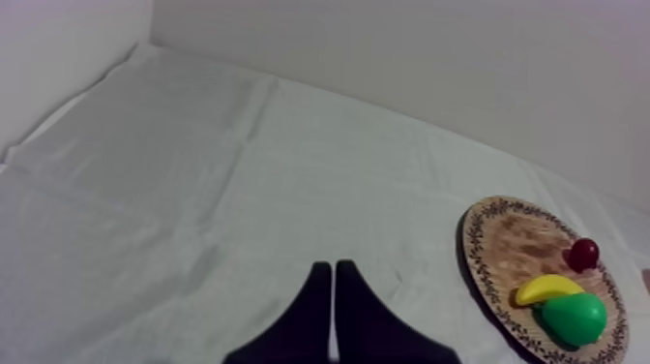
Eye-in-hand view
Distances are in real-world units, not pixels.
dist the point at (244,162) to the point at (96,90)	0.289 meters
creased grey-white cloth in frame	YES
lens-to-point at (627,180) distance	0.649 meters
